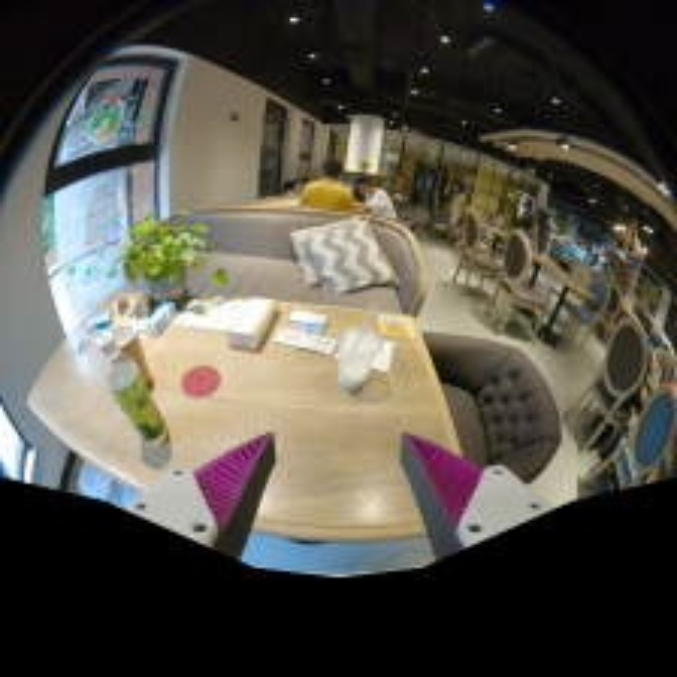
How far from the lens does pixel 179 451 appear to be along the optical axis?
0.361 meters

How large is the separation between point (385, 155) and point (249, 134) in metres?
3.643

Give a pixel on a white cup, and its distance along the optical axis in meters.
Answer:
(361, 364), 0.490 meters

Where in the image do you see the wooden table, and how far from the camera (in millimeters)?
[303, 439], 431 millimeters

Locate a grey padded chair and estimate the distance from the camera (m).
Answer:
[500, 394], 0.798 m

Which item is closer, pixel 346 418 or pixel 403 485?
pixel 403 485

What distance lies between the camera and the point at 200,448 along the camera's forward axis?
376 mm

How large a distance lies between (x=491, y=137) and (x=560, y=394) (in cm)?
516.6

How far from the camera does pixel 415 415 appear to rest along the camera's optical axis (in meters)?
0.500

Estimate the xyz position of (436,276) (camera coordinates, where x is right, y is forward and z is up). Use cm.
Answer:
(124.0, 317.9, 77.8)

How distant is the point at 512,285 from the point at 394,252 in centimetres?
136.3

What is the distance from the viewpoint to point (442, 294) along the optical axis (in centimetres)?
275.3

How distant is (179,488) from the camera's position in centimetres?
7.5

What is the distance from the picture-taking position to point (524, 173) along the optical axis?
4186 millimetres

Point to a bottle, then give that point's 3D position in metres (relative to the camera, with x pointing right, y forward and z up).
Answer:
(140, 409), at (-0.308, 0.307, -0.112)

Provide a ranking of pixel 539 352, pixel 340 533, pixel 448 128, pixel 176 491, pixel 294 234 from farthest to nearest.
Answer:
pixel 448 128
pixel 539 352
pixel 294 234
pixel 340 533
pixel 176 491

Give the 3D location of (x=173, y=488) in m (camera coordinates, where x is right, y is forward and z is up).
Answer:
(-0.065, 0.074, -0.059)

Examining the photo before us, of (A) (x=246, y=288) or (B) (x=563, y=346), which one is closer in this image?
(A) (x=246, y=288)

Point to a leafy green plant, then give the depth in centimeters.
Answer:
(158, 258), 57.1 centimeters

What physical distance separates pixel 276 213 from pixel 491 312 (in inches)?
93.49

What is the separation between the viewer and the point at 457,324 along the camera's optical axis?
88.53 inches

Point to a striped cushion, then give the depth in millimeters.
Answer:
[343,255], 1335 millimeters

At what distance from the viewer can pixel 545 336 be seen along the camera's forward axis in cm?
224.2
